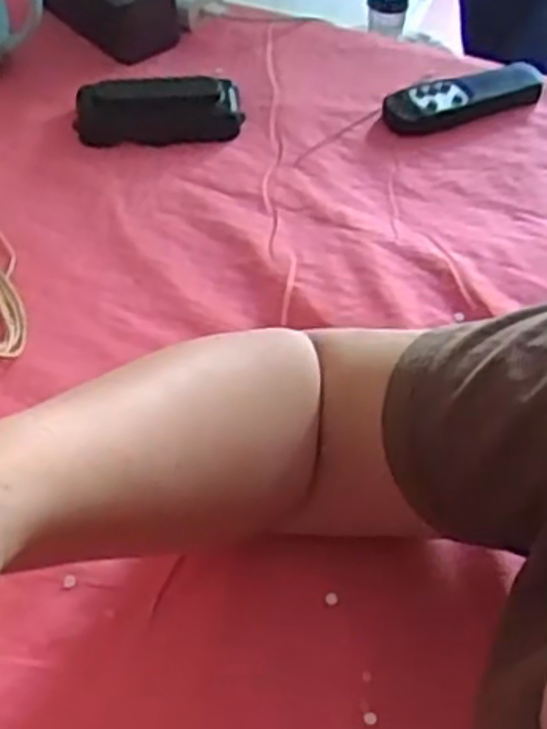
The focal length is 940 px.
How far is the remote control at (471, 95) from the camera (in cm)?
64.3
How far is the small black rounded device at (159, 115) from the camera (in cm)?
61.4
